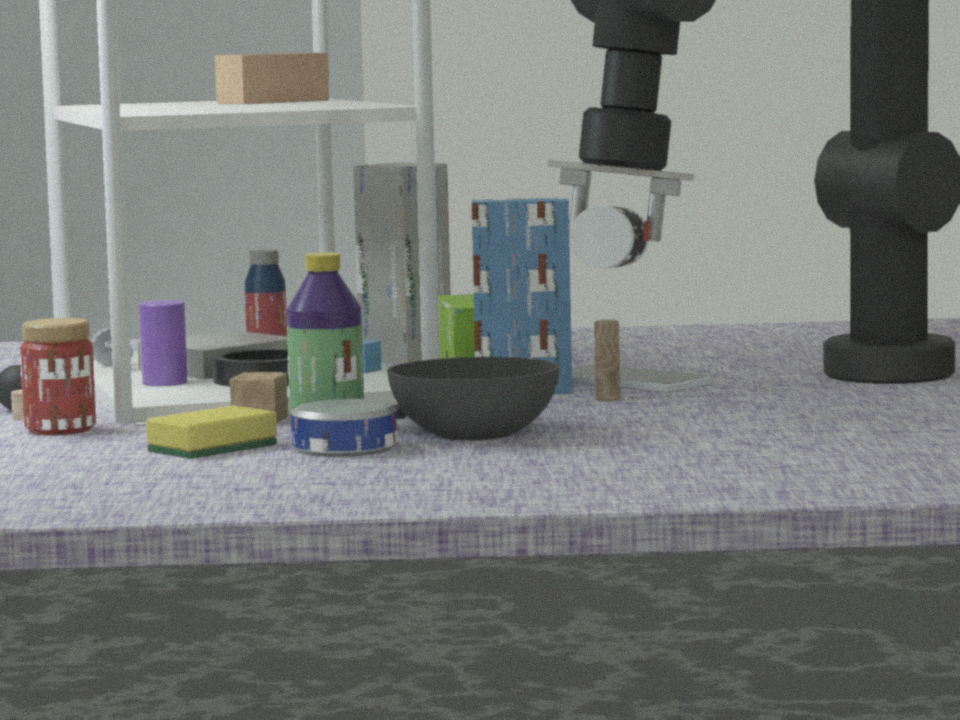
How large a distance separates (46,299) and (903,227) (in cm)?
470.1

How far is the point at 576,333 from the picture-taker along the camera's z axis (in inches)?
109.17

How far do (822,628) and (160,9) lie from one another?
12.246 ft

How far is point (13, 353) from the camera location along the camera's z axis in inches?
106.84

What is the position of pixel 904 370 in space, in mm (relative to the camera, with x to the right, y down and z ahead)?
(392, 10, 2329)

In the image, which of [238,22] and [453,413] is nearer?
[453,413]

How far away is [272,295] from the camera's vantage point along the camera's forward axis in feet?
8.408

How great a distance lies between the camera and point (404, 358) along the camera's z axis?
2549 millimetres

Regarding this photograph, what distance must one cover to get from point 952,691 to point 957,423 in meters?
1.524

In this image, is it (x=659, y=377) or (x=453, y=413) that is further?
(x=659, y=377)

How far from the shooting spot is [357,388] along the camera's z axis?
212.8 cm

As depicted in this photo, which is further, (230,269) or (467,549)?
(230,269)

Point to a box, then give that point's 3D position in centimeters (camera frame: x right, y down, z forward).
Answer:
[395,254], at (-8.5, -10.6, 254.1)

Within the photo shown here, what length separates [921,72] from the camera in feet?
7.644

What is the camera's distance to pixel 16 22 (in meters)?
6.618

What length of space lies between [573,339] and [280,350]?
1.422ft

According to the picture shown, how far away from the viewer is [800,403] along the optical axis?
2230mm

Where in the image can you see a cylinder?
(607, 360)

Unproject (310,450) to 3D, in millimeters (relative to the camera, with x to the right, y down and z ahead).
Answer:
(-135, 72, 2011)
